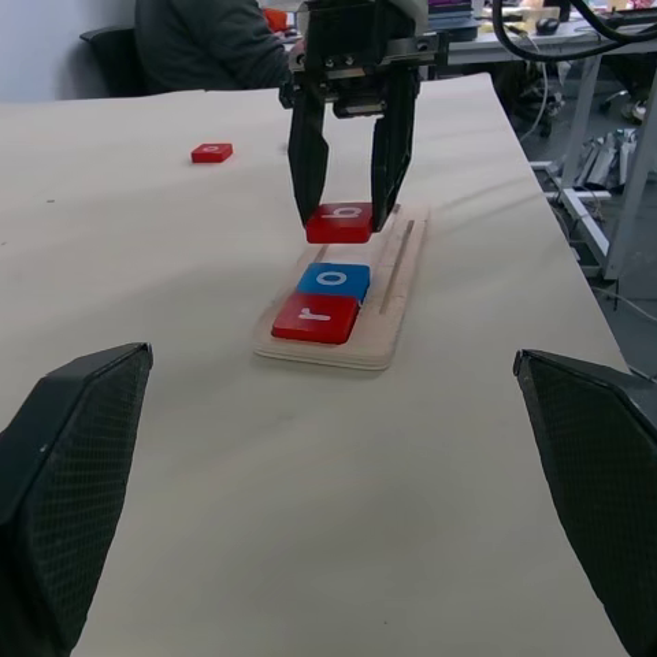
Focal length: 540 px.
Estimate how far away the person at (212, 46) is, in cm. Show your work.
True size ≈ 26.1 cm
Endpoints: (137, 46), (284, 46)
Size in the image = 284 - 137 = 147 px
Depth = focal length · true size / size in the image = 540 · 26.1 / 147 = 95.9 cm
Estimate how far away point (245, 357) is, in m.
0.239
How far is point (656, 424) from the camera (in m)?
0.066
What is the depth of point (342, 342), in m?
0.235
